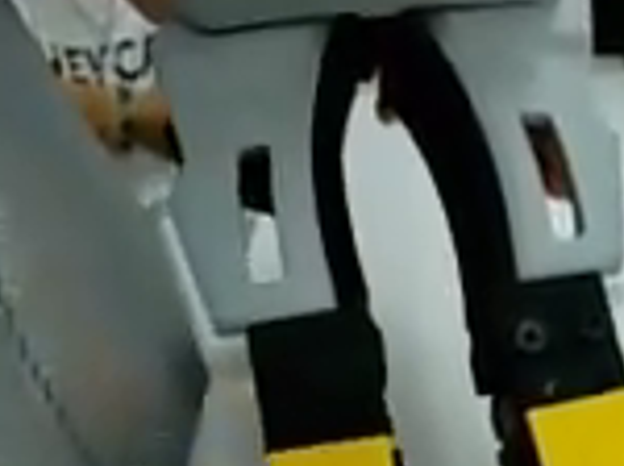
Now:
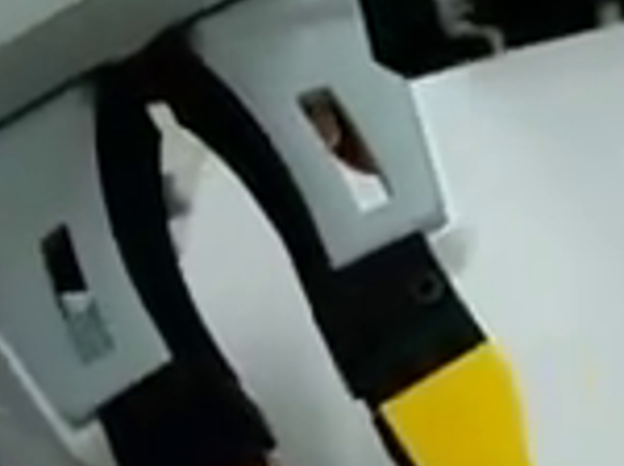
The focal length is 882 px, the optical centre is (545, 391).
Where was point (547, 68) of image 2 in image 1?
out of view
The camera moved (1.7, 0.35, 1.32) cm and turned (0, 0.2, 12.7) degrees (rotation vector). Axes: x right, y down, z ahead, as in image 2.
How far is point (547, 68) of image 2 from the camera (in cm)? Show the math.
Same point in image 1: out of view, so can't triangulate
Depth ~ 49.5 cm
